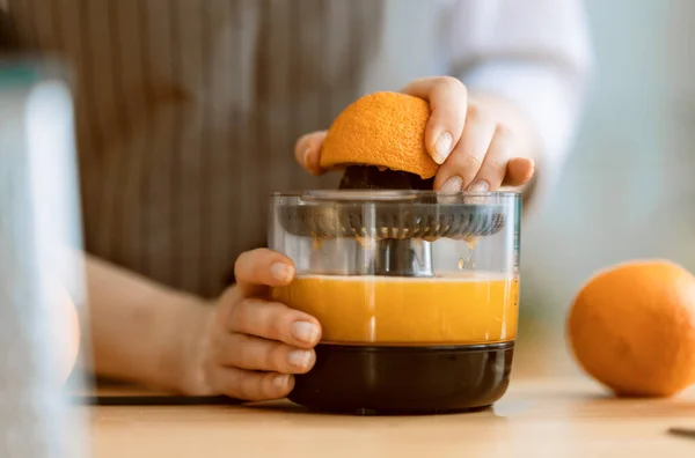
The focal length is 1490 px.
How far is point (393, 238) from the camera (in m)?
0.836
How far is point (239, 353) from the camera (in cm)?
89.1
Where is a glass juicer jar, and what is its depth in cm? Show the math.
Pixel: (403, 296)
Opposite edges: (271, 208), (510, 368)
Size in the image = sqrt((510 - 271)^2 + (368 - 208)^2) = 288 px
True size: about 16.0 cm
Distance from the camera = focal length * true size / size in the image = 1490 * 16.0 / 288 = 82.8 cm
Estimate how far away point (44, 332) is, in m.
0.538
